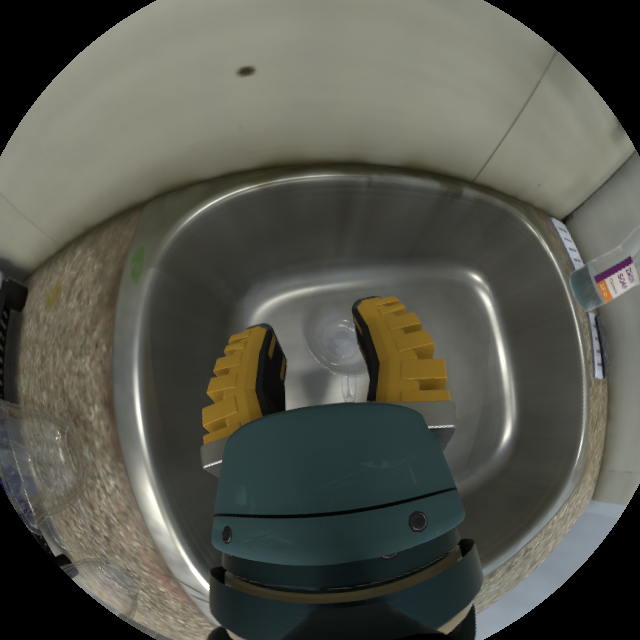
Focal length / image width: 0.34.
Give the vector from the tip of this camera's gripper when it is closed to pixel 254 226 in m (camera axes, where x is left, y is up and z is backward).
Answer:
(0.055, 0.093, -0.050)

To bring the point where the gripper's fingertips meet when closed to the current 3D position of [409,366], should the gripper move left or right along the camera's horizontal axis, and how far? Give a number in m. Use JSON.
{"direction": "right", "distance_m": 0.031}

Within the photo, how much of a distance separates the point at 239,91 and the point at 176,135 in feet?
0.176

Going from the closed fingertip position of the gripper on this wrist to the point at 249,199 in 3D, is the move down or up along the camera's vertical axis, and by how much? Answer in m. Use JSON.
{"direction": "up", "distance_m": 0.105}

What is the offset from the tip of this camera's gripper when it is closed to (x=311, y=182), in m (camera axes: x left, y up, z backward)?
(0.005, 0.118, -0.025)

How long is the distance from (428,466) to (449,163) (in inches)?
9.02

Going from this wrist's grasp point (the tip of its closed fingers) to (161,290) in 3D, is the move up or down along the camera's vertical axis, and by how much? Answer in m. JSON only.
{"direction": "up", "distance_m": 0.034}

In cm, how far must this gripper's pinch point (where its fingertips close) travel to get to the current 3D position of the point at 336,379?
13.2

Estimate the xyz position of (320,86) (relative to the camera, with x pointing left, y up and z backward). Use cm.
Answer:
(0.0, 14.5, -7.8)

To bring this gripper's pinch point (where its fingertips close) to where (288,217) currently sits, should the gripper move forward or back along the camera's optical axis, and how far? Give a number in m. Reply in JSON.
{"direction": "forward", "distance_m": 0.054}

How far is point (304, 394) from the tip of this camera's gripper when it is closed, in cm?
13.3

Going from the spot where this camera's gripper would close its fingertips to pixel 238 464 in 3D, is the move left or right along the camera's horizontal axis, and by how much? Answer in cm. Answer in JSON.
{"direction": "left", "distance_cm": 1.7}

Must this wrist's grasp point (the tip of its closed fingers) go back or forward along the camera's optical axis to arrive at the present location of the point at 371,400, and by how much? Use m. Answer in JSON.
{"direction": "back", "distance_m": 0.054}

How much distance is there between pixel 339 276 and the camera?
0.863ft

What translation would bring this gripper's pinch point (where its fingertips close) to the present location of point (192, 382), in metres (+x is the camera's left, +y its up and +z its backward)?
(0.101, -0.037, -0.031)

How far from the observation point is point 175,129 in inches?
3.22

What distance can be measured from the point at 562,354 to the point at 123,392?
0.436m

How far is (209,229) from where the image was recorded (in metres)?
0.142

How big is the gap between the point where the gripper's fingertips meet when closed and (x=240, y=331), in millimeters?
150

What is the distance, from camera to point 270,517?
0.025 m
